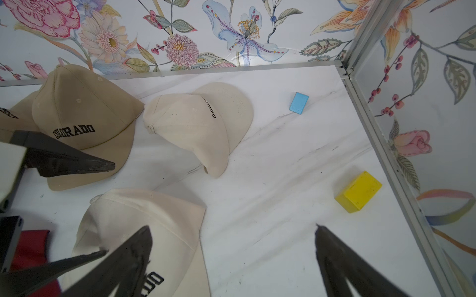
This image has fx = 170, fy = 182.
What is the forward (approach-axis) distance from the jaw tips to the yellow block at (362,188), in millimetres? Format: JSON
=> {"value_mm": 143}
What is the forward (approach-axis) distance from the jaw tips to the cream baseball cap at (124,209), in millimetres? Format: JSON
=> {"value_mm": 80}
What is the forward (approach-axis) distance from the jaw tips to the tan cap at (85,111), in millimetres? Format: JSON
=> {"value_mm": 249}
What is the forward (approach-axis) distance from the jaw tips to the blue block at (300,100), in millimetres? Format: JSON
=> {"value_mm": 305}
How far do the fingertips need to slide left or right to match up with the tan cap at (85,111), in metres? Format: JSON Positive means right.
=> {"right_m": -0.289}
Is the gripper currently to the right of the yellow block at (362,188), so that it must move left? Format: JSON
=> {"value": false}
